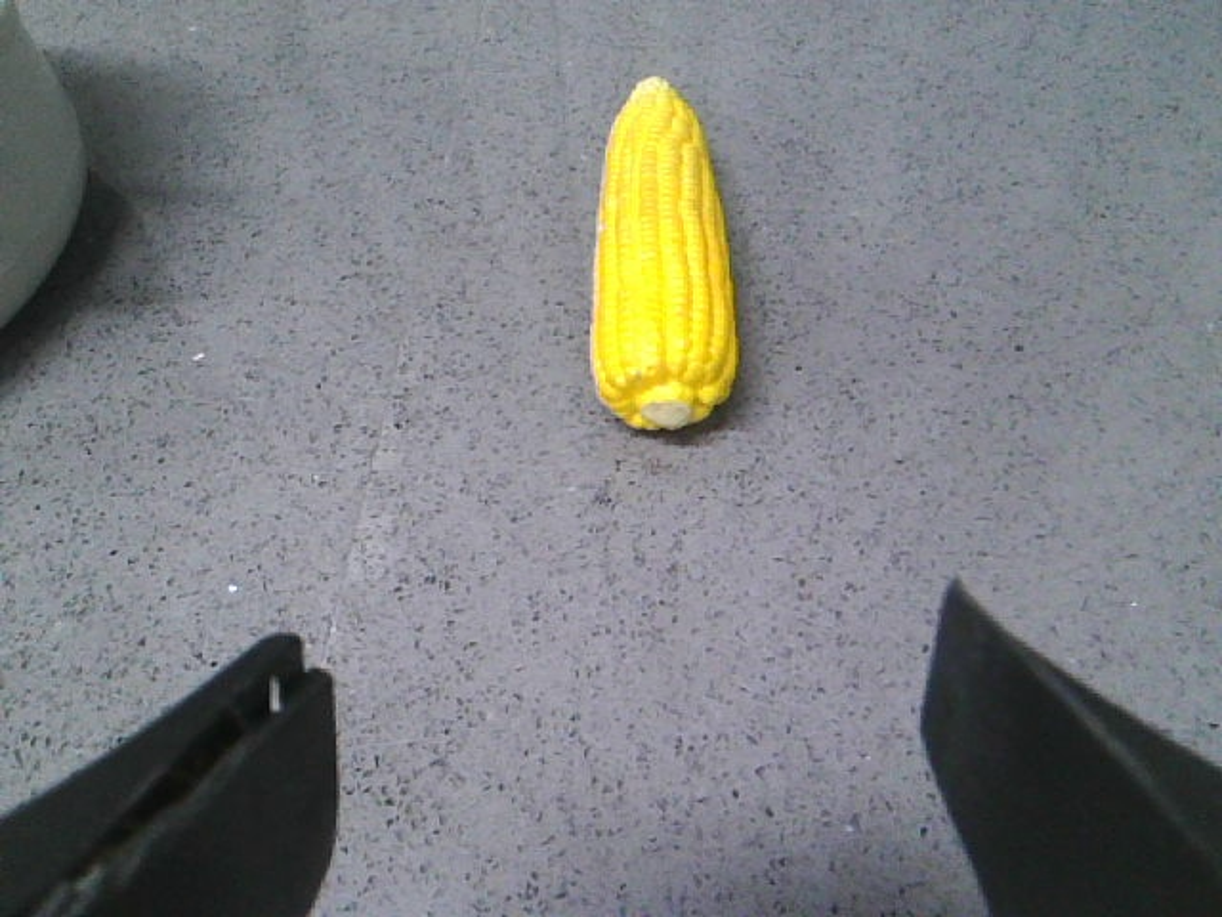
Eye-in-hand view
The width of the corn at (663, 342) is 4.8 cm.
